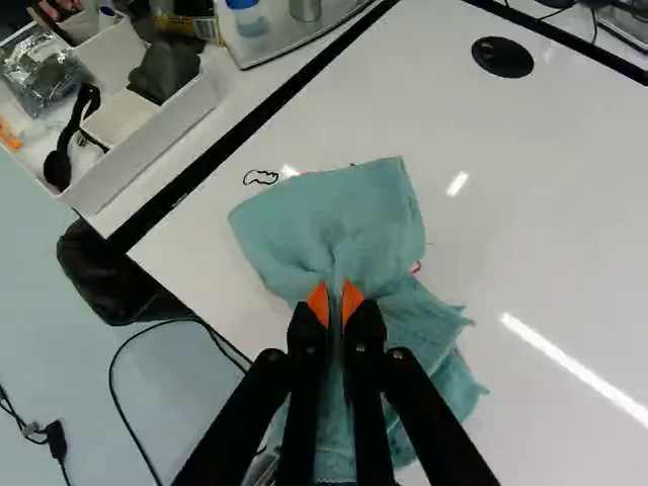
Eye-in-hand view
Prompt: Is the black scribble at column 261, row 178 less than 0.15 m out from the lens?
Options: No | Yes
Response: No

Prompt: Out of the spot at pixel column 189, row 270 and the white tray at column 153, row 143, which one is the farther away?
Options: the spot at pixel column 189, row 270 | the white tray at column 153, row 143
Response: the white tray at column 153, row 143

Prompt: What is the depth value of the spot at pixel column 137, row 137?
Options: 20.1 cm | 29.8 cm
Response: 29.8 cm

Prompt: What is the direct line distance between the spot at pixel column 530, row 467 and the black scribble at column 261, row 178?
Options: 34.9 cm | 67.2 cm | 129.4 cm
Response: 34.9 cm

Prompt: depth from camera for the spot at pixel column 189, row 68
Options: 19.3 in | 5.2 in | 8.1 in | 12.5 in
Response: 12.5 in

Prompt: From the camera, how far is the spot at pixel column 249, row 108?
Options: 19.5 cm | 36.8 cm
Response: 36.8 cm

